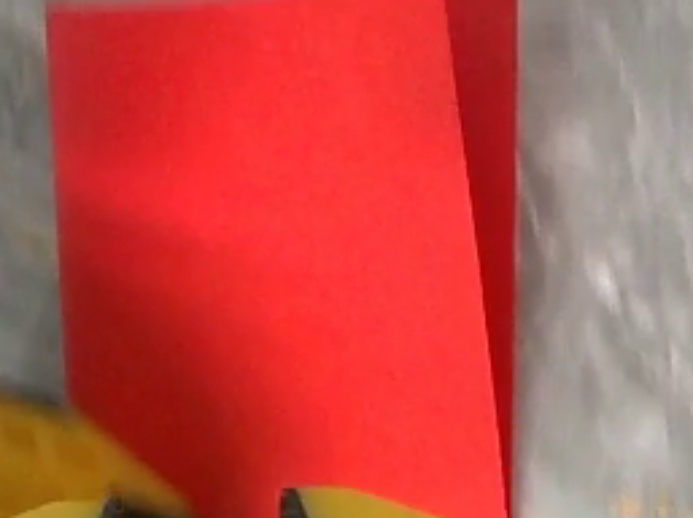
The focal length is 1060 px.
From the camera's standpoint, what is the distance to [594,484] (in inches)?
7.25

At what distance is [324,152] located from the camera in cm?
19.3

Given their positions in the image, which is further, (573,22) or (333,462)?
(333,462)

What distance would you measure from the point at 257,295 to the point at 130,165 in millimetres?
38

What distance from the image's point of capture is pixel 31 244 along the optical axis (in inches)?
9.12

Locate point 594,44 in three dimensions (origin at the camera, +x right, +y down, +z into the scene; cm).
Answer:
(4.1, -3.6, 17.9)

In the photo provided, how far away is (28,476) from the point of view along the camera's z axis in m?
0.19

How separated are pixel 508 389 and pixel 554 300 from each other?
17 mm

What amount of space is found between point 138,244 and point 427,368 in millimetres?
64

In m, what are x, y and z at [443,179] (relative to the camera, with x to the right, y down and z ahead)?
(0.016, -0.014, 0.185)

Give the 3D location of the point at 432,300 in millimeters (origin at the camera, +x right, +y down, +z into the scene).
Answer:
(14, 7, 189)

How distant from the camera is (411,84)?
186 mm

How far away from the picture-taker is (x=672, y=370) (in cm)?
17.8

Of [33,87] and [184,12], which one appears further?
[33,87]

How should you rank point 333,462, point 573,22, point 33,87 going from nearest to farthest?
point 573,22 → point 333,462 → point 33,87

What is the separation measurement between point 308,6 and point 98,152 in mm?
56

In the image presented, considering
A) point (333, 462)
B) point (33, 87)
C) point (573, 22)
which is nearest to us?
point (573, 22)

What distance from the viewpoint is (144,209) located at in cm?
21.1

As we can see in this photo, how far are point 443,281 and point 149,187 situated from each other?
63 mm

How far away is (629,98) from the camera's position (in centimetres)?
17.7

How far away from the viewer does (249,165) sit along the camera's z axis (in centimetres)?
20.0
